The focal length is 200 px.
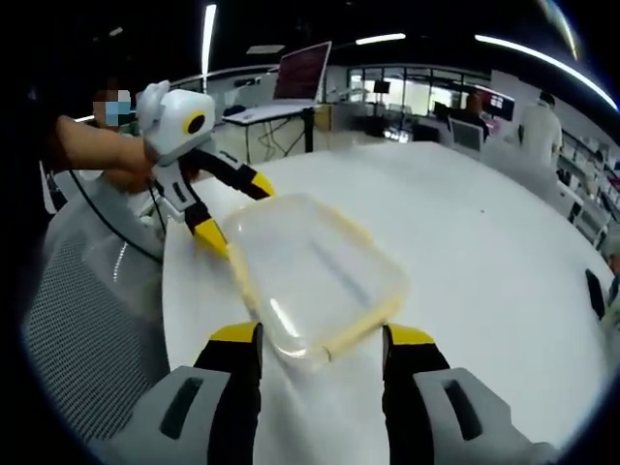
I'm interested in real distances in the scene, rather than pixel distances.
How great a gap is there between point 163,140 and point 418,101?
528.8 cm

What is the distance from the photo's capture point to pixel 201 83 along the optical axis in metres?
3.682

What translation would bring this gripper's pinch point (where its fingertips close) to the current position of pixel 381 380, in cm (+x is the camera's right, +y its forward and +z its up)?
(4.2, 1.0, -6.8)

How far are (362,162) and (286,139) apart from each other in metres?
0.556

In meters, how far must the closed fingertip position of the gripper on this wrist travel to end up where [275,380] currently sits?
0.084

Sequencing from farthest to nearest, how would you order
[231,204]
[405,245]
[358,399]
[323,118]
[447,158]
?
[323,118], [447,158], [231,204], [405,245], [358,399]

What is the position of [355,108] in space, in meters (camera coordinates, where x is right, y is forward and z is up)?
(0.907, 4.354, 3.154)

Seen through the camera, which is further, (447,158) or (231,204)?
(447,158)

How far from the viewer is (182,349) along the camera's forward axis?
5.98 inches

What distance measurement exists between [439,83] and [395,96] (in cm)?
120.1

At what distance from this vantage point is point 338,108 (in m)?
4.273

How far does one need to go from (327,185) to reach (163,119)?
13.25 inches

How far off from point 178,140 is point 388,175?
17.60 inches

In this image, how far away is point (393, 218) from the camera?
1.057ft

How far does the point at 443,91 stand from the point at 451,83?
32.4 cm

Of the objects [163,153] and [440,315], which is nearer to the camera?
[163,153]

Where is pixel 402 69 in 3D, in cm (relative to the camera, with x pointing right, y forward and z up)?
(203.0, 342.4, 402.8)

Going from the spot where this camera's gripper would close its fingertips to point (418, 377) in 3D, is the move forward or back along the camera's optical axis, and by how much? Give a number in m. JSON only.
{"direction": "back", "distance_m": 0.075}

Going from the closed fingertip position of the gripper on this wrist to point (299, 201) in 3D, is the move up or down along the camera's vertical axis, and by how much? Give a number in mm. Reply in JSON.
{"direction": "up", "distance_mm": 96}

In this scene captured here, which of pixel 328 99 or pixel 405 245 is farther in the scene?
pixel 328 99

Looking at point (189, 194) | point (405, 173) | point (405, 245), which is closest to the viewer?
point (189, 194)

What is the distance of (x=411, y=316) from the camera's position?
18.6 centimetres

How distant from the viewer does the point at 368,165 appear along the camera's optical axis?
524 millimetres

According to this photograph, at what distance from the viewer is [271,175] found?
0.472 meters

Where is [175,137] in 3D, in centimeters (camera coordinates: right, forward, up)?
(-13.3, 14.1, 9.2)

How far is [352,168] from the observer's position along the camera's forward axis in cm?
50.6

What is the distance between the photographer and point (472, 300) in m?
0.189
